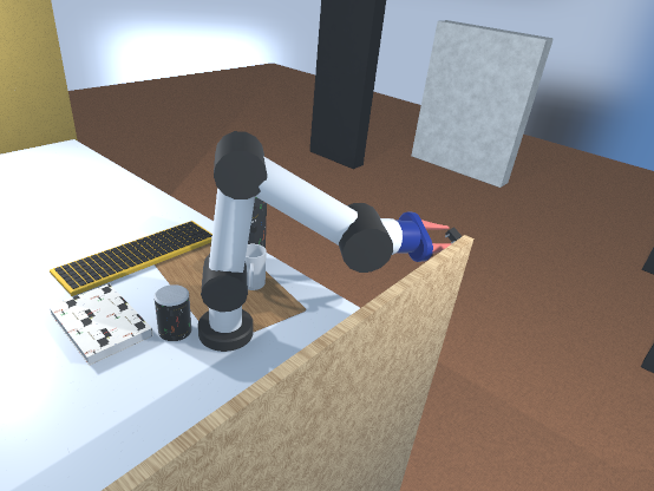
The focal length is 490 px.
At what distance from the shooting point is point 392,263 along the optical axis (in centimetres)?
278.2

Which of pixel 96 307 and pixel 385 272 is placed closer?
pixel 96 307

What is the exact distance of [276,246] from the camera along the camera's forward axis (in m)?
2.83

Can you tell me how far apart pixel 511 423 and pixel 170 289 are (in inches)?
57.45

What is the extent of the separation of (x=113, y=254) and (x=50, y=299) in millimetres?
208

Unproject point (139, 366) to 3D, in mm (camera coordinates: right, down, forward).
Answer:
(-393, 254, 1011)

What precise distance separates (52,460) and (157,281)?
53.0cm

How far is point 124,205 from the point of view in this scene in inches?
62.81

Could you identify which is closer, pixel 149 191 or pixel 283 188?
pixel 283 188

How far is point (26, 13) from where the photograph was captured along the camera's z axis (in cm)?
174.3

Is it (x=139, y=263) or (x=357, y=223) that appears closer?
(x=357, y=223)

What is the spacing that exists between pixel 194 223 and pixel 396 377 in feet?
2.73

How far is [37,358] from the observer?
3.289 ft

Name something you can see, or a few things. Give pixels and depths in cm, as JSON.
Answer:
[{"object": "mug", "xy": [255, 266], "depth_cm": 123.3}, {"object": "book", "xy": [100, 323], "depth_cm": 107.4}, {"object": "keyboard", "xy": [130, 257], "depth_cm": 131.3}, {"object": "can", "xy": [172, 313], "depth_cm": 103.7}]

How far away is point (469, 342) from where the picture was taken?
226.5 cm

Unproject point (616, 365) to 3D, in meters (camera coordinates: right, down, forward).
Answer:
(1.300, 0.539, 2.231)

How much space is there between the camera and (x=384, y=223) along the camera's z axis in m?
0.93

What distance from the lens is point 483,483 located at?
1.66 meters
